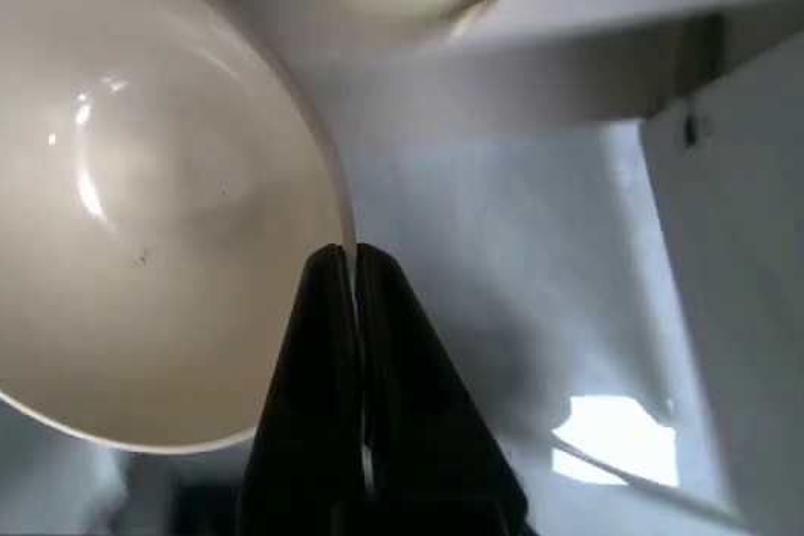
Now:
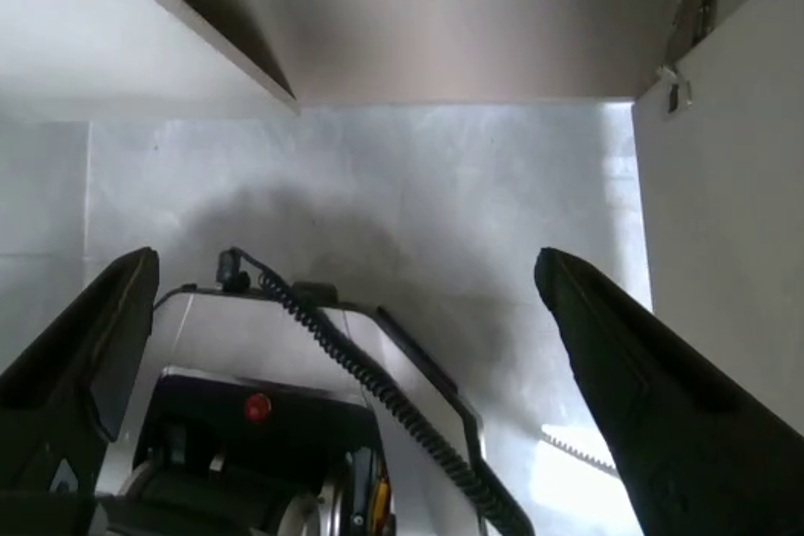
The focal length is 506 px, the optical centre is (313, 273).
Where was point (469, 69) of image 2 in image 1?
[460, 106]
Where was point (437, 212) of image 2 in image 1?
[441, 248]
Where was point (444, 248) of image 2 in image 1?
[454, 286]
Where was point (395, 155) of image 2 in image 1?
[390, 194]
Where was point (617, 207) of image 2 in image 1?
[630, 224]
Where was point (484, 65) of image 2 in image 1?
[475, 99]
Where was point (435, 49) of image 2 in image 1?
[421, 89]
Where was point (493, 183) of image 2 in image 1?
[497, 212]
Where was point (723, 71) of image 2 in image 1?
[756, 115]
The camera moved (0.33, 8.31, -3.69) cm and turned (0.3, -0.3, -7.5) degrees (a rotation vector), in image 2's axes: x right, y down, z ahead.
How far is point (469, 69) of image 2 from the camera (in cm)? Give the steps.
Same point in image 1: (460, 106)
Lens distortion: small
Without the rotation = (460, 106) rotated by (-0.3, 0.3, 7.5) degrees = (483, 129)
Shift in y = 129 − 69 = 60 px
Pixels from centre = 129 − 273 = -144 px
Depth = (focal length × move down − pixels from centre × move ahead) / shift = (506 × 8.31 − (-144) × (-3.69)) / 60 = (4204.86 − 531.36) / 60 = 3673.5 / 60 = 61.2 cm
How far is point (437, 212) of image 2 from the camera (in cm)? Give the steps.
Same point in image 1: (441, 248)
Lens distortion: small
Without the rotation = (441, 248) rotated by (-0.3, 0.3, 7.5) degrees = (446, 268)
Shift in y = 268 − 212 = 56 px
Pixels from centre = 268 − 273 = -5 px
Depth = (focal length × move down − pixels from centre × move ahead) / shift = (506 × 8.31 − (-5) × (-3.69)) / 56 = (4204.86 − 18.45) / 56 = 4186.41 / 56 = 74.8 cm
